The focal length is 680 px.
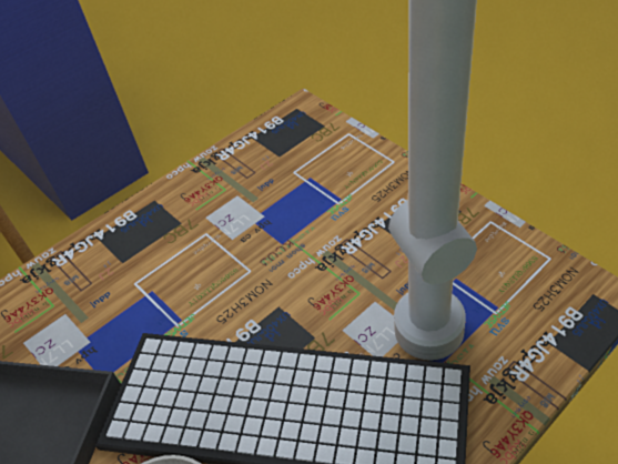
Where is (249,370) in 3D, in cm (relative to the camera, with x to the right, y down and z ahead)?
(-6.1, 14.3, 71.2)

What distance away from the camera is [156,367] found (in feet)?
2.39

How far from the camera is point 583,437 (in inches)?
52.40

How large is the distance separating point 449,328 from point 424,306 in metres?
0.05

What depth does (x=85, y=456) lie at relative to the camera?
0.68 meters

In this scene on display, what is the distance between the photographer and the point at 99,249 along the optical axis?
0.87 meters

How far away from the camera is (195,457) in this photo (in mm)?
661

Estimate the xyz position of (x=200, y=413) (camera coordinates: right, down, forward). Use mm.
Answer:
(-107, 180, 686)

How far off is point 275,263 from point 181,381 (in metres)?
0.18

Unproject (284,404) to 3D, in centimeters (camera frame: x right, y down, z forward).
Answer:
(-2.4, 17.2, 68.0)

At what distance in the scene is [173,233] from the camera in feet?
2.87

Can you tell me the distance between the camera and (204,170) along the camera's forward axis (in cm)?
94.7

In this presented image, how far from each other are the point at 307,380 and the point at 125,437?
0.603ft

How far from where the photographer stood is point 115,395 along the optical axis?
2.391ft

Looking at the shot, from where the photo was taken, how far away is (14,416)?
72.7cm
